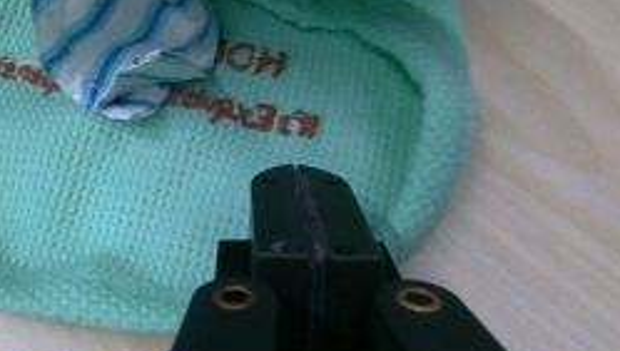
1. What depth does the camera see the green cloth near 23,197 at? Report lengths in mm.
Roughly 128 mm
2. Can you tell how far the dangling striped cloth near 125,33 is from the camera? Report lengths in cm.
Roughly 12.5 cm
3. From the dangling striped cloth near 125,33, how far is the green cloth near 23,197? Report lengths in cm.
Roughly 4.9 cm
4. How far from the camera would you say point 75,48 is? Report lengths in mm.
Roughly 124 mm
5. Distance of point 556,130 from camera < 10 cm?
Nope
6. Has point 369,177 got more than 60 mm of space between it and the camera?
Yep
